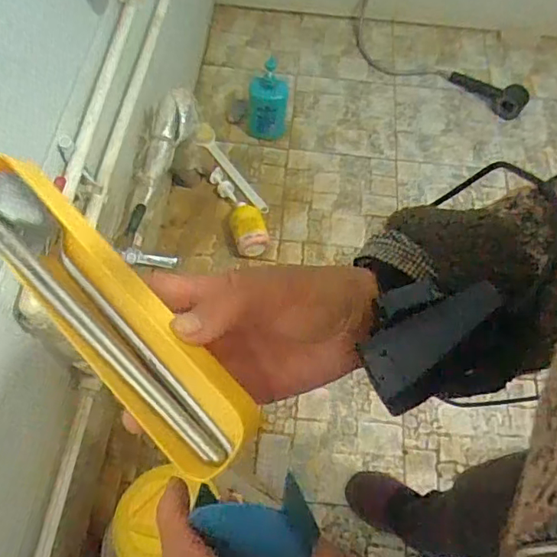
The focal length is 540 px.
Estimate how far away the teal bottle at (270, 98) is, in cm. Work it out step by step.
Edges: (271, 56), (265, 141)
Physical size ≈ 23.3 cm
Size in the image = √((271 − 265)² + (141 − 56)²) = 85 px
Distance from the camera = focal length × physical size / size in the image = 540 × 23.3 / 85 = 148.0 cm
